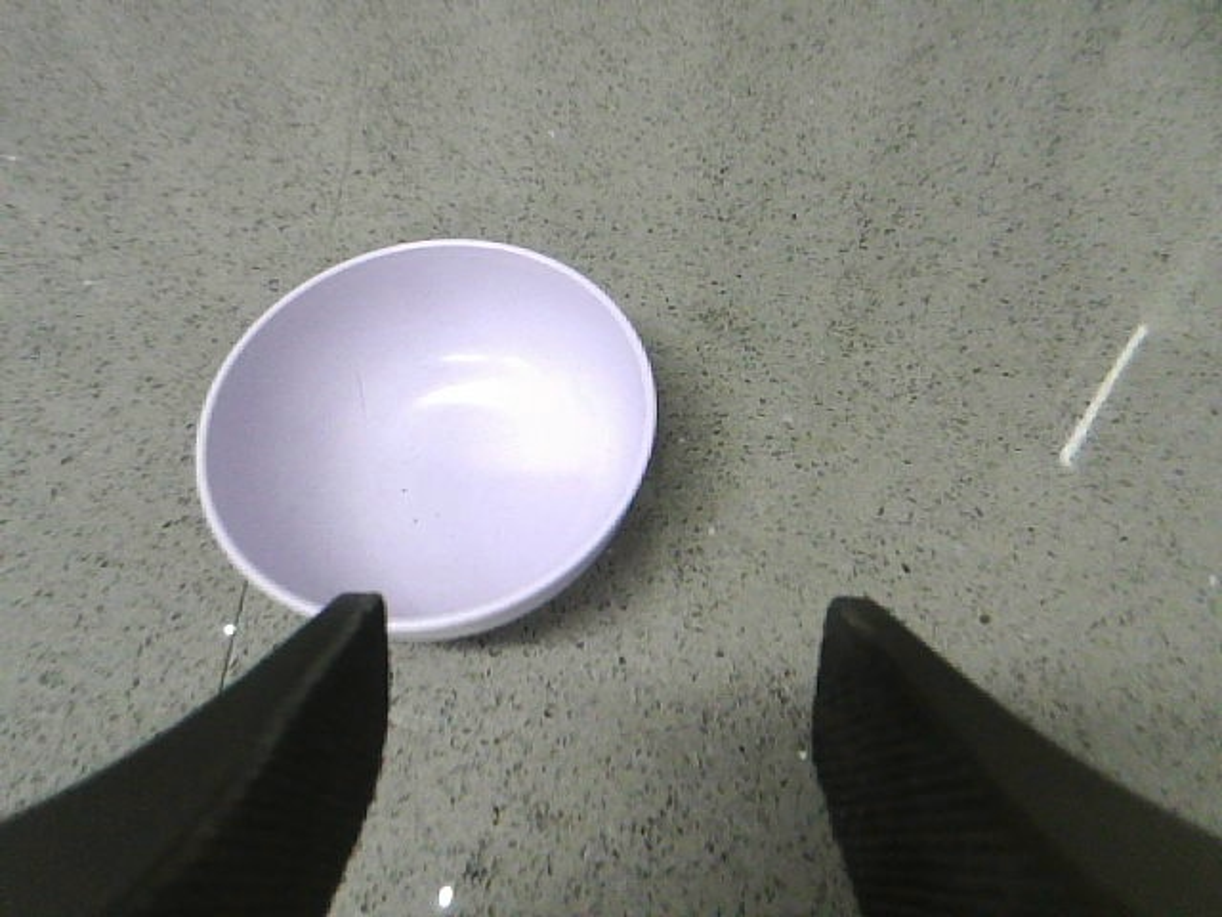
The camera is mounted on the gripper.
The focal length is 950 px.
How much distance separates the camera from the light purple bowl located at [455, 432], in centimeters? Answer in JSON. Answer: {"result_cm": 32.7}
